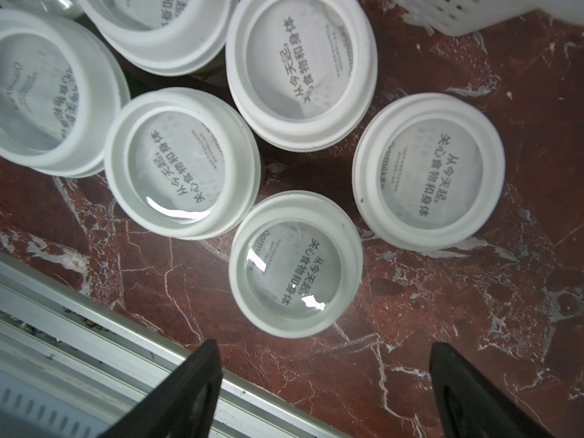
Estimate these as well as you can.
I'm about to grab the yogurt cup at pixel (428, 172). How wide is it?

Somewhere near 0.069 m.

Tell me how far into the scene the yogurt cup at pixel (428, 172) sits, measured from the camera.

0.125 m from the camera.

